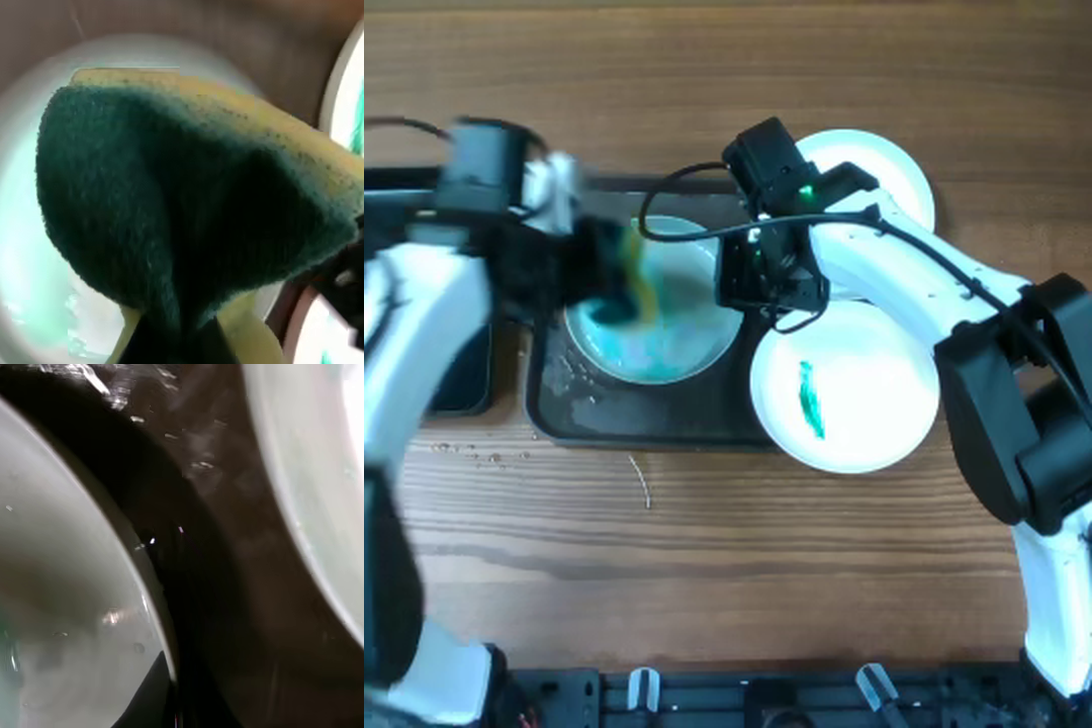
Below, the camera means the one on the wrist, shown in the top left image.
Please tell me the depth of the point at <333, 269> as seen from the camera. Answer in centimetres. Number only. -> 20.0
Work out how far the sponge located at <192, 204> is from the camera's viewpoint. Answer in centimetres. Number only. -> 7.5
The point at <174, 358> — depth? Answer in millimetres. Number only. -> 74
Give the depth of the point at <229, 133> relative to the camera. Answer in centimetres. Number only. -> 7.3
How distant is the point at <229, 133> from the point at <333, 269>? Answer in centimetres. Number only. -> 15.6
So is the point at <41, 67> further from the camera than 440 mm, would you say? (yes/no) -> No.
